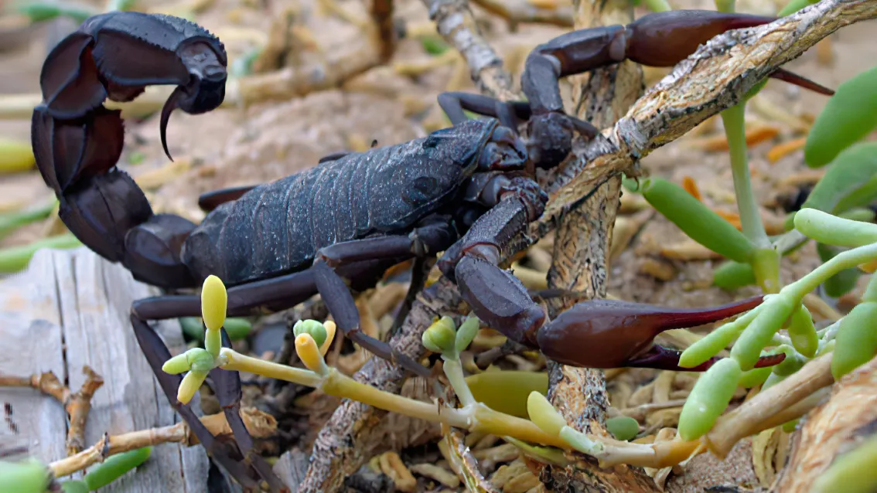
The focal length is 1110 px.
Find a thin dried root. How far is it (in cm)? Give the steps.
Location: (162, 436)
Opposite edges: (49, 464), (272, 416)
Size in the image = √((272 - 49)² + (464 - 416)²) = 228 px
Real size ≈ 2.9 cm
Depth = focal length · real size / size in the image = 1110 · 2.9 / 228 = 14.1 cm
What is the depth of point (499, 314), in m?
0.118
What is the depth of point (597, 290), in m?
0.141
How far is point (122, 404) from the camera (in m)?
0.154
